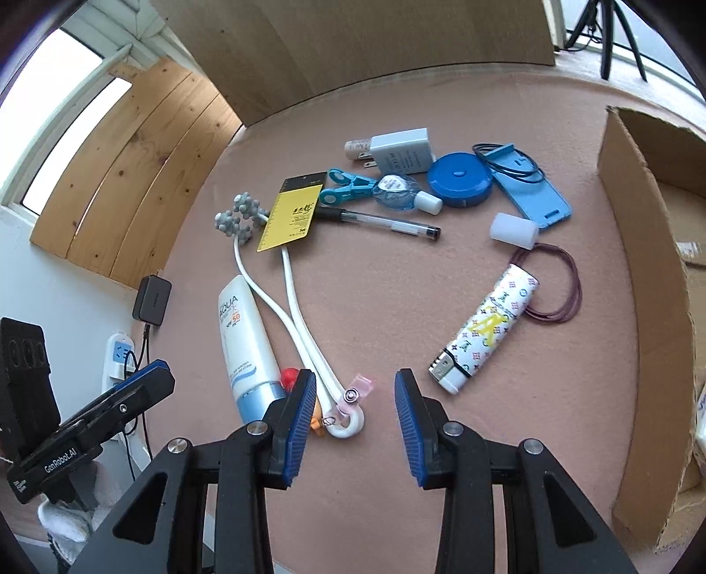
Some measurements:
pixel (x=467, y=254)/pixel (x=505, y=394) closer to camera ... pixel (x=505, y=394)
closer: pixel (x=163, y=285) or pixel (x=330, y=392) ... pixel (x=330, y=392)
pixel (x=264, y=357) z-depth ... 6.9 inches
